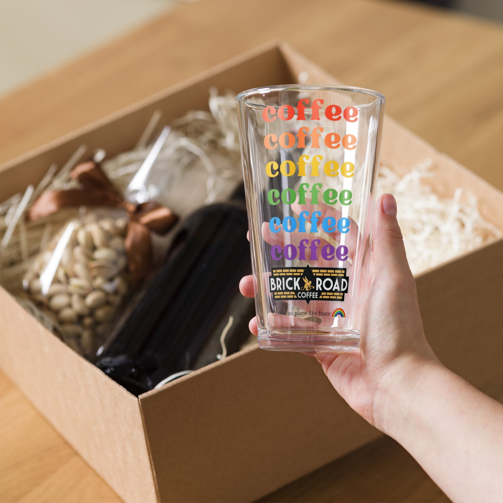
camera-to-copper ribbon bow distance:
77.5 centimeters
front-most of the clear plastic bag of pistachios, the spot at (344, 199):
The spot at (344, 199)
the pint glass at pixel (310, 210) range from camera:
52.3 centimeters
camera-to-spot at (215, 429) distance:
57.4 centimeters
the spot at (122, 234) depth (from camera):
74.8 centimeters
